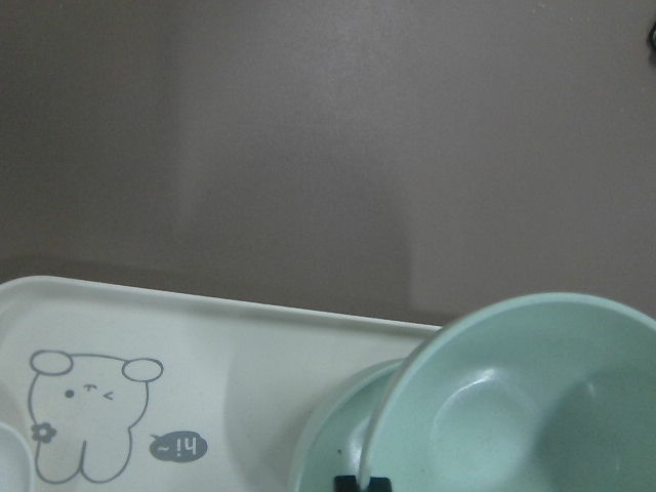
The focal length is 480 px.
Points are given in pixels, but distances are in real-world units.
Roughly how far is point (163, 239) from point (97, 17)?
0.379 ft

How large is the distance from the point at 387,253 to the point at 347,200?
0.041 meters

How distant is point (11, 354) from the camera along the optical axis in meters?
0.222

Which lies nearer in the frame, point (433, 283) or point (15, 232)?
point (15, 232)

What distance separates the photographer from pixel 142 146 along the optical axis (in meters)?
0.244

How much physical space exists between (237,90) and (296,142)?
0.139ft

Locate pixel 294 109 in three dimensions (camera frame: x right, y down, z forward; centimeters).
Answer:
(-1.9, -7.9, 27.1)

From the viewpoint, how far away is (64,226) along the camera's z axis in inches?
9.09

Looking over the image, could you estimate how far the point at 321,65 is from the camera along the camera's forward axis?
0.277 meters

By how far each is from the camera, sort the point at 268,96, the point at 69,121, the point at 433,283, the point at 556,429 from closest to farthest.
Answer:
the point at 556,429 < the point at 69,121 < the point at 268,96 < the point at 433,283

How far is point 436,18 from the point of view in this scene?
304 millimetres

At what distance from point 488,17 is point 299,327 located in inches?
9.38

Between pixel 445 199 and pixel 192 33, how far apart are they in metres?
0.176

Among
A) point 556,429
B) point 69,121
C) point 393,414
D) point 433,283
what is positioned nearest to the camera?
point 393,414

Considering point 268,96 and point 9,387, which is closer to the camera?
point 9,387

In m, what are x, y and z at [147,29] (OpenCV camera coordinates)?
(-0.094, -0.114, 0.246)

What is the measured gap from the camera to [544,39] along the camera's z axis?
0.333 m

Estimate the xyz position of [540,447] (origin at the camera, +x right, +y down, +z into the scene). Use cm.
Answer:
(9.3, 8.7, 20.9)

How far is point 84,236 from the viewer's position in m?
0.234

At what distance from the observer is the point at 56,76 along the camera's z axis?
232 millimetres

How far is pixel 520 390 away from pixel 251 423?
0.457ft

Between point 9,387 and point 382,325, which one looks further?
point 382,325

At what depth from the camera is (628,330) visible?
186 millimetres
